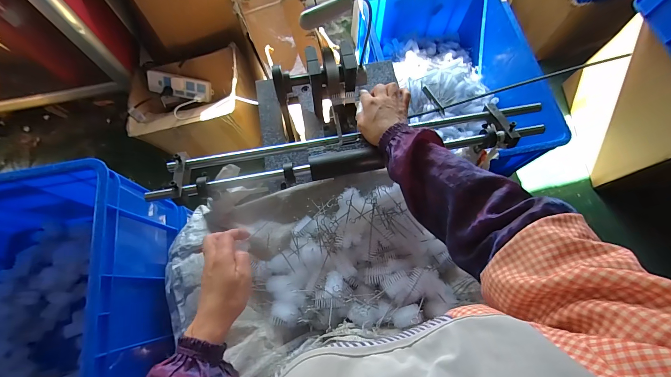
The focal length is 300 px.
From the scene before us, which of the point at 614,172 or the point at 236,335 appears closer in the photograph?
the point at 236,335

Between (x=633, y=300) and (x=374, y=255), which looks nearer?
(x=633, y=300)

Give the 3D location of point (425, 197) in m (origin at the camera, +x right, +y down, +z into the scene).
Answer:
(0.125, 0.012, 0.416)

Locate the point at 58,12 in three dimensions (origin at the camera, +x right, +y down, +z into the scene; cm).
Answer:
(-83.0, -52.8, 89.5)

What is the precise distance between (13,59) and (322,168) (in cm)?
185.3

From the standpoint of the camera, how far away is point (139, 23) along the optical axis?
4.022 ft

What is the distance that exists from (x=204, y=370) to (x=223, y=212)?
0.297m

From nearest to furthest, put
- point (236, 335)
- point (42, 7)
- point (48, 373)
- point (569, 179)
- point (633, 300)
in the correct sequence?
1. point (633, 300)
2. point (236, 335)
3. point (48, 373)
4. point (42, 7)
5. point (569, 179)

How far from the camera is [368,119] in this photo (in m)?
0.463

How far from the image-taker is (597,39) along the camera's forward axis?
1.086 metres

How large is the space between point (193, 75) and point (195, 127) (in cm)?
24.2

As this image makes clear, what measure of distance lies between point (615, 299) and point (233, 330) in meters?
0.451

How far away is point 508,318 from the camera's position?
0.210 m

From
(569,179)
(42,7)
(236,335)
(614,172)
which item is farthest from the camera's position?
(569,179)

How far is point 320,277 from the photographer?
0.466m

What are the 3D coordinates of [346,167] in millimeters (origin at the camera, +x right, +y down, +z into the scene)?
(17, -34, 482)

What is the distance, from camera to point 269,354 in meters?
0.426

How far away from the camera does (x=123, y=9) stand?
3.798 ft

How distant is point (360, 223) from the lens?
485 millimetres

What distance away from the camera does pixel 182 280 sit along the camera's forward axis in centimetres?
53.4

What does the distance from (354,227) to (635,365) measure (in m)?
0.345

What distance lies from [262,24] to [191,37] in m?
0.273

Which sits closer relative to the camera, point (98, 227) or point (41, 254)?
point (98, 227)
